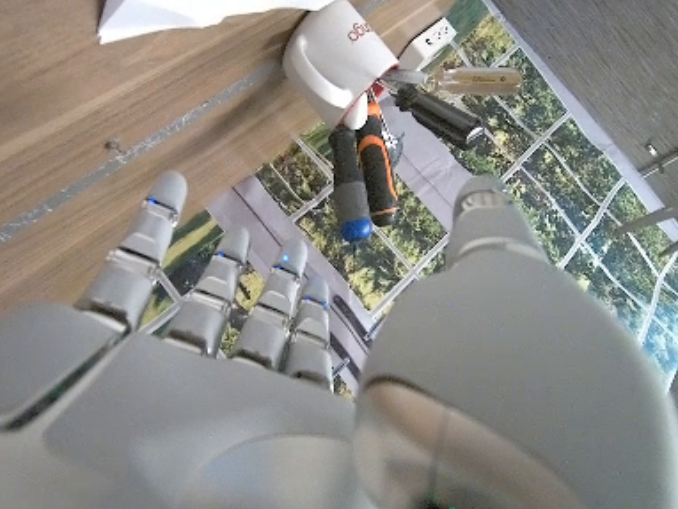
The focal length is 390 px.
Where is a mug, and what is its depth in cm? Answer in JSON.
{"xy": [336, 57], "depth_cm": 37.2}
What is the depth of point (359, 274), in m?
0.657
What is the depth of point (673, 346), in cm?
81.2
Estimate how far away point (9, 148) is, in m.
0.230
